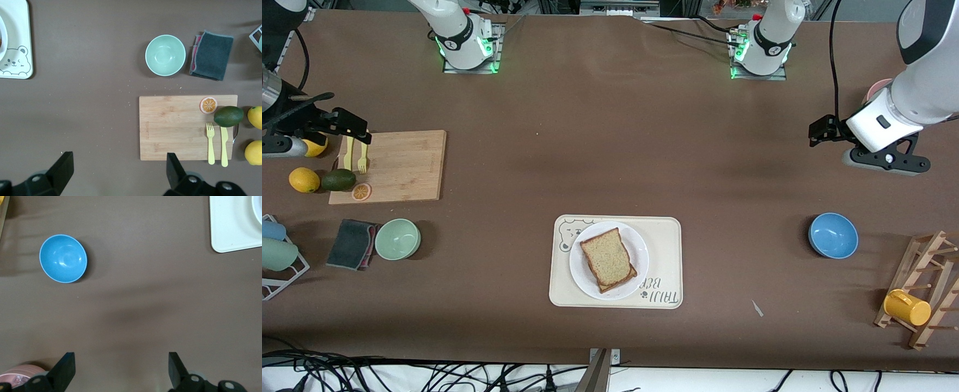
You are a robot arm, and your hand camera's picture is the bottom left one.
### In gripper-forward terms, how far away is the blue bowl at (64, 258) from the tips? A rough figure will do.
~33 cm.

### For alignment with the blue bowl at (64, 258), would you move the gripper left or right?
Left.

